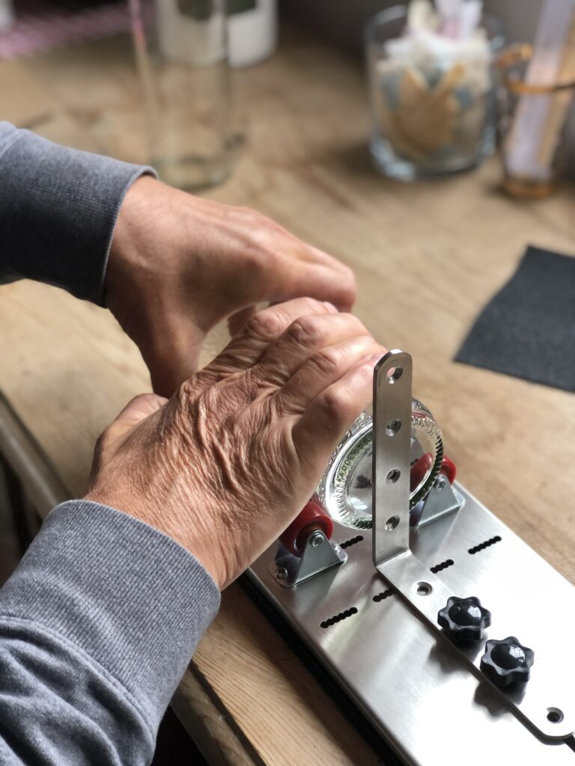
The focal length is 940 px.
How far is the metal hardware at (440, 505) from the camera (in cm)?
62.3
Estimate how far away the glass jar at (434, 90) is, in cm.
99.7
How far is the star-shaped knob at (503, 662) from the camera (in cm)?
52.1
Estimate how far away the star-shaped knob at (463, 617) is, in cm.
54.2
